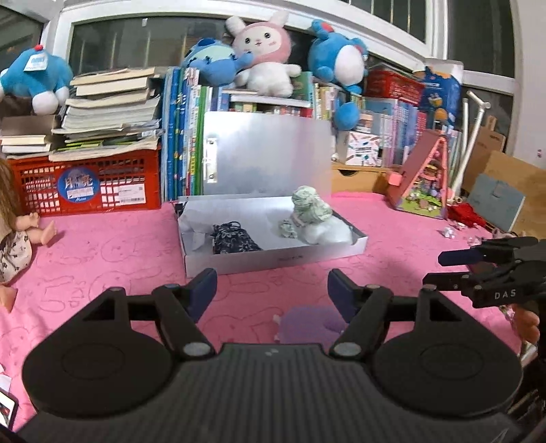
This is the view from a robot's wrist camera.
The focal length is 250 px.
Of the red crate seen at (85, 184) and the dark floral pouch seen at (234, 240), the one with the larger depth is the red crate.
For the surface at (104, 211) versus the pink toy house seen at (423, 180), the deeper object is the pink toy house seen at (423, 180).
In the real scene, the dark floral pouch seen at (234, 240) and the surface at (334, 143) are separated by 0.50m, point to point.
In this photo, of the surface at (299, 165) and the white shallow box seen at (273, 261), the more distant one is the surface at (299, 165).
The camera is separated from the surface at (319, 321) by 0.24m.
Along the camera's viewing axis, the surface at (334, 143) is 0.73m out.
